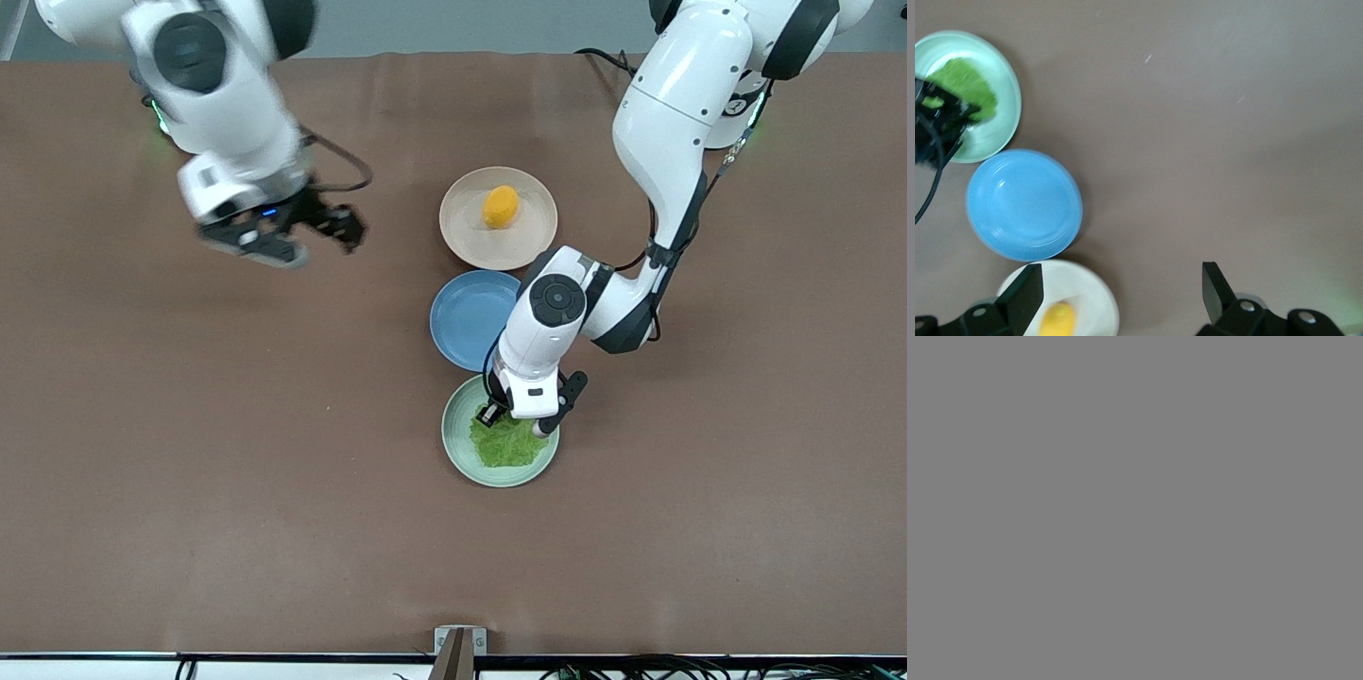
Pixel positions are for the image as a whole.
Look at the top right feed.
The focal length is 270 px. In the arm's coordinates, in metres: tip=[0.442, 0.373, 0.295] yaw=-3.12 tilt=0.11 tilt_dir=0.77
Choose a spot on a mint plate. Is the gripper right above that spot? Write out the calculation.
Mint plate: pixel (999, 133)
Where the gripper would land: (1147, 170)
Gap right in the picture: about -0.240 m
Gap up in the picture: about 0.065 m
Picture right, in the arm's axes = (cos(yaw), sin(yaw)) = (cos(-3.12), sin(-3.12)) = (-1.000, -0.022)
Picture up, in the arm's axes = (-sin(yaw), cos(yaw)) = (0.022, -1.000)
Move = gap right * picture right + gap up * picture up = -0.240 * (-1.000, -0.022) + 0.065 * (0.022, -1.000) = (0.241, -0.060) m
New position = tip + move = (0.442, 0.373) + (0.241, -0.060) = (0.683, 0.313) m
Length of the move = sqrt(0.241^2 + (-0.060)^2) = 0.248 m
Lined up (within 0.02 m)? 0.248 >= 0.02, so no
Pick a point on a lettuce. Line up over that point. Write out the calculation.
Lettuce: pixel (964, 80)
Where the gripper would land: (1147, 170)
Gap right in the picture: about -0.285 m
Gap up in the picture: about 0.148 m
Picture right, in the arm's axes = (cos(yaw), sin(yaw)) = (cos(-3.12), sin(-3.12)) = (-1.000, -0.022)
Picture up, in the arm's axes = (-sin(yaw), cos(yaw)) = (0.022, -1.000)
Move = gap right * picture right + gap up * picture up = -0.285 * (-1.000, -0.022) + 0.148 * (0.022, -1.000) = (0.288, -0.142) m
New position = tip + move = (0.442, 0.373) + (0.288, -0.142) = (0.730, 0.231) m
Length of the move = sqrt(0.288^2 + (-0.142)^2) = 0.321 m
Lined up before moving (within 0.02 m)? 0.321 >= 0.02, so no
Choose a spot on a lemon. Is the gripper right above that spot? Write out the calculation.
Lemon: pixel (1057, 319)
Where the gripper would land: (1147, 170)
Gap right in the picture: about -0.152 m
Gap up in the picture: about -0.250 m
Picture right, in the arm's axes = (cos(yaw), sin(yaw)) = (cos(-3.12), sin(-3.12)) = (-1.000, -0.022)
Picture up, in the arm's axes = (-sin(yaw), cos(yaw)) = (0.022, -1.000)
Move = gap right * picture right + gap up * picture up = -0.152 * (-1.000, -0.022) + (-0.250) * (0.022, -1.000) = (0.146, 0.253) m
New position = tip + move = (0.442, 0.373) + (0.146, 0.253) = (0.588, 0.626) m
Length of the move = sqrt(0.146^2 + 0.253^2) = 0.292 m
Lined up (within 0.02 m)? 0.292 >= 0.02, so no
